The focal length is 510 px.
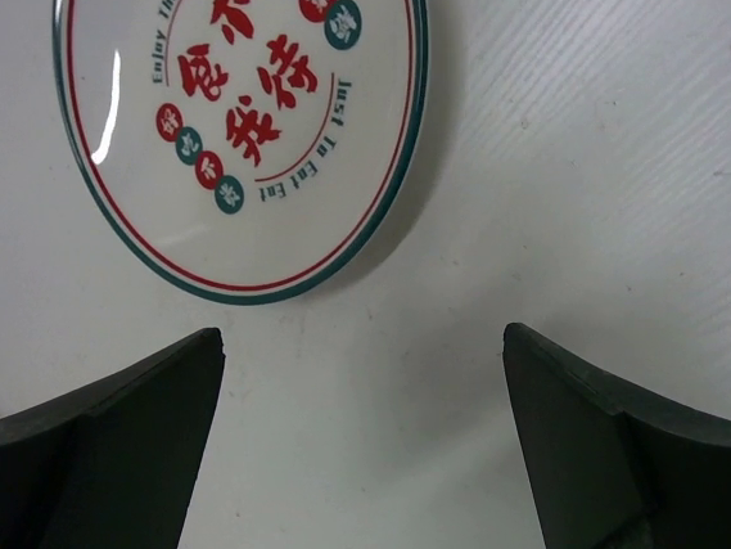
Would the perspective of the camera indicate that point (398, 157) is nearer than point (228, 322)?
Yes

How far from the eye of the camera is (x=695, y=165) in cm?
15.5

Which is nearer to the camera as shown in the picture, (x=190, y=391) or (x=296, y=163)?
(x=190, y=391)

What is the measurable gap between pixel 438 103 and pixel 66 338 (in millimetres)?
300

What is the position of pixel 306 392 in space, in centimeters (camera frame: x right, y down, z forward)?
(-2.9, 5.9, 25.5)

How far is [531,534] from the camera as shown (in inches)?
8.41

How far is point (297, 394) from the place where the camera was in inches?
10.14

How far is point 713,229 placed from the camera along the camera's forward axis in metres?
0.157

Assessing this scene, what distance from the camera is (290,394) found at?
0.852ft

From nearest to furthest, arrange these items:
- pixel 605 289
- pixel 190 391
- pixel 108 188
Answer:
1. pixel 190 391
2. pixel 605 289
3. pixel 108 188

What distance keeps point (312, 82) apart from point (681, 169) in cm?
13.9

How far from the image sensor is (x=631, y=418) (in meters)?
0.077

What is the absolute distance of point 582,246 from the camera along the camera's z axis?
0.580ft

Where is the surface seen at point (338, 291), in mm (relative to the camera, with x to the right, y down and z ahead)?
(-12, 8, 230)

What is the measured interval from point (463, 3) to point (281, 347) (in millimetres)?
172

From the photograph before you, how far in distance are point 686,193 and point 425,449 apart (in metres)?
0.147

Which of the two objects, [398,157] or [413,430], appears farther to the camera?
[413,430]

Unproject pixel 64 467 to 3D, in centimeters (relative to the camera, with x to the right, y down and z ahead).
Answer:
(-4.5, 2.9, 7.6)

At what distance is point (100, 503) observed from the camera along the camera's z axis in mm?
85

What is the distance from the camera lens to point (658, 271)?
0.549 feet

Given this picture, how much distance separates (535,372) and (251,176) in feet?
0.534

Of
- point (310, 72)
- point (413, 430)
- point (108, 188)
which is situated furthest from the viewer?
point (108, 188)

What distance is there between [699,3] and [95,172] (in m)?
0.265
